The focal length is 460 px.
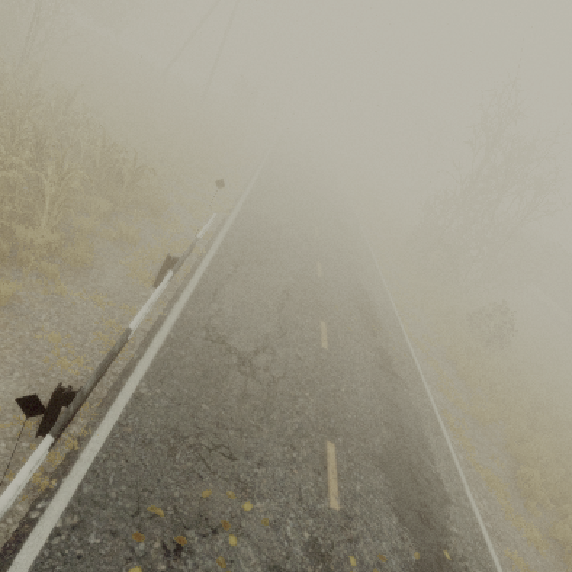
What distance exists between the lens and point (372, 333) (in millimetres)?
14490

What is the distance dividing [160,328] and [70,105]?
990 cm

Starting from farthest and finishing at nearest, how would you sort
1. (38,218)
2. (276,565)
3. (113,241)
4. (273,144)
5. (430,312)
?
1. (273,144)
2. (430,312)
3. (113,241)
4. (38,218)
5. (276,565)

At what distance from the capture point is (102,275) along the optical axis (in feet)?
32.3

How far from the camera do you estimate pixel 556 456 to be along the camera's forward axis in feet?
46.7

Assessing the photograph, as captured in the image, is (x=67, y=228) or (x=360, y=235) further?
(x=360, y=235)

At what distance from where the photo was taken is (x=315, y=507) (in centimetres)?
679

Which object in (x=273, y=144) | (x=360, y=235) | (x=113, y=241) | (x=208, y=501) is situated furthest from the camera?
(x=273, y=144)

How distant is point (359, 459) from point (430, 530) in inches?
66.3

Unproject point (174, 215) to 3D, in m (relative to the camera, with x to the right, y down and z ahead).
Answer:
(-3.46, -2.14, 14.78)

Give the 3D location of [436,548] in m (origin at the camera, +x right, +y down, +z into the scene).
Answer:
(2.54, 4.43, 7.45)

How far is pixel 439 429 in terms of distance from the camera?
1144 centimetres

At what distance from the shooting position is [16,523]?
15.6ft

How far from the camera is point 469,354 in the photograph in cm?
1808

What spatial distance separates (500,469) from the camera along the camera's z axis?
38.3 ft

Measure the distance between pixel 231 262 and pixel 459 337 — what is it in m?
11.2

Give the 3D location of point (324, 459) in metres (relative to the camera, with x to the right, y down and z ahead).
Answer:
(0.67, 3.05, 7.88)

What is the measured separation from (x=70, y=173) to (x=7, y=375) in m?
5.32

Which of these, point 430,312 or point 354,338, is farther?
point 430,312

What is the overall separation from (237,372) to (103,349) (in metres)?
2.46

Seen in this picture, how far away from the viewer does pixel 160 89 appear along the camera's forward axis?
3111cm

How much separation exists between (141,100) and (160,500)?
23794mm

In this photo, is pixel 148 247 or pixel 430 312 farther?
pixel 430 312
